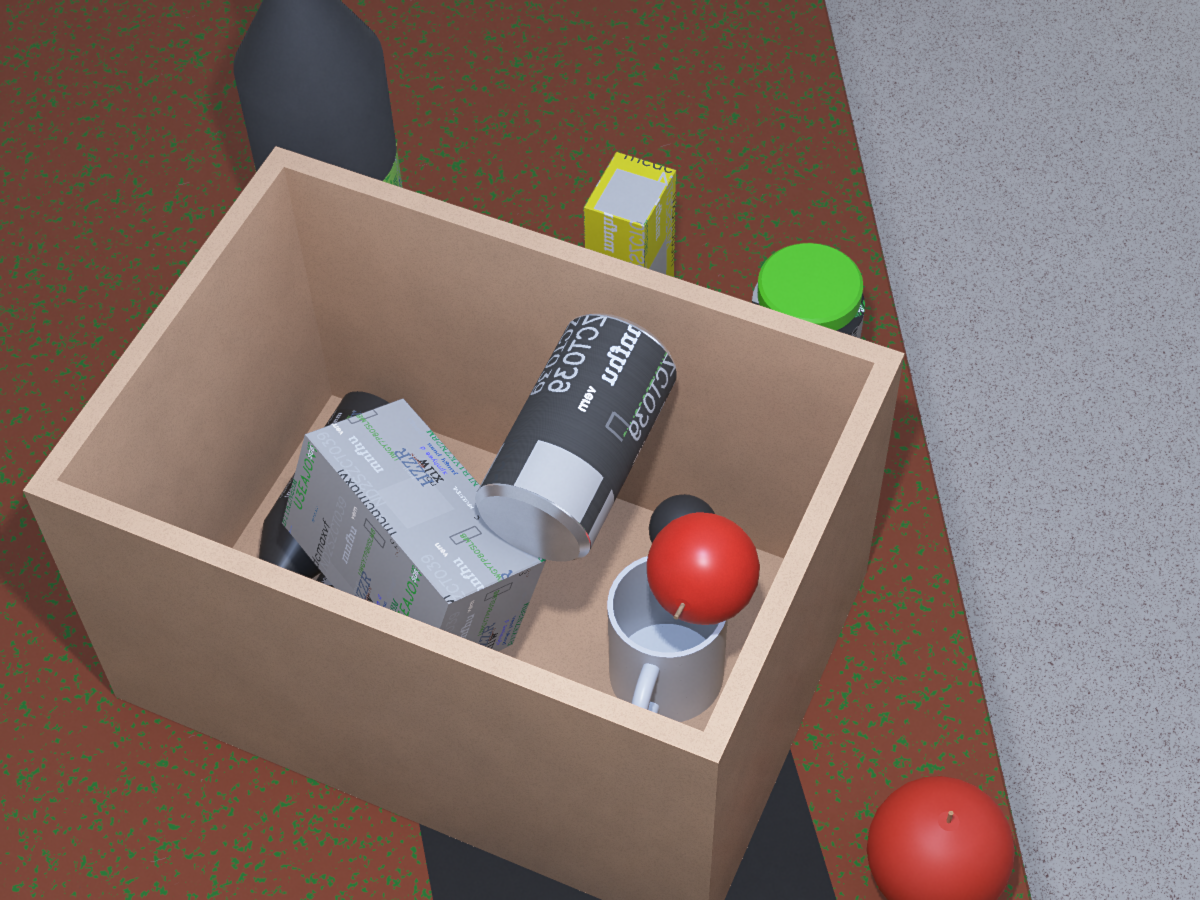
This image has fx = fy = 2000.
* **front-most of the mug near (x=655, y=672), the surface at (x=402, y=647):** The surface at (x=402, y=647)
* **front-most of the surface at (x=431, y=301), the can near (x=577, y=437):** The can near (x=577, y=437)
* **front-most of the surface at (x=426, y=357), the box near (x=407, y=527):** The box near (x=407, y=527)
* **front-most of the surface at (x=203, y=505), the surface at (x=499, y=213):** The surface at (x=203, y=505)
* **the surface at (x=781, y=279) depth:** 118.5 cm
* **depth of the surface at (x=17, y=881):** 113.0 cm
